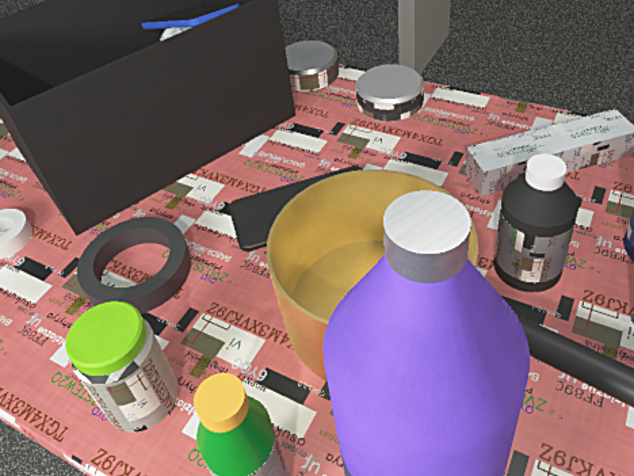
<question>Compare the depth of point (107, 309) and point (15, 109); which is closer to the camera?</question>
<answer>I'd say point (107, 309).</answer>
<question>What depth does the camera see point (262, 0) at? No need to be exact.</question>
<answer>It's 643 millimetres away.</answer>
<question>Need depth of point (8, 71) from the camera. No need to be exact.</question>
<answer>Point (8, 71) sits about 713 millimetres away.</answer>
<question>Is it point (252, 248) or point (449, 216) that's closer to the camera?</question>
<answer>Point (449, 216), I think.</answer>
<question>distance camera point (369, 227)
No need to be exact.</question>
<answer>602 millimetres, roughly.</answer>
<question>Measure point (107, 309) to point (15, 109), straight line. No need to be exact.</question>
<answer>It comes to 221 millimetres.</answer>
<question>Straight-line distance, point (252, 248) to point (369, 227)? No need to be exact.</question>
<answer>The distance is about 121 millimetres.</answer>
